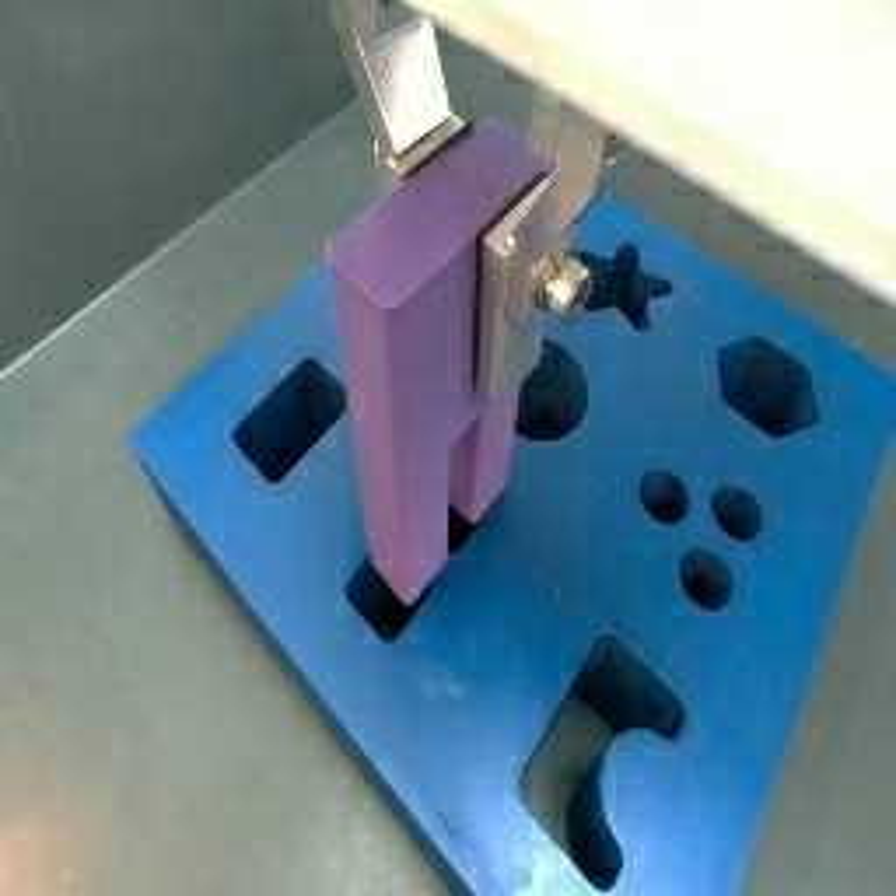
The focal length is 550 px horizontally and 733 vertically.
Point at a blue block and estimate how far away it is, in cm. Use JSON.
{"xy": [687, 603], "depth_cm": 18.2}
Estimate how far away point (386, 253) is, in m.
0.11
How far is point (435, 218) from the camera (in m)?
0.12
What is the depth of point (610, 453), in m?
0.21
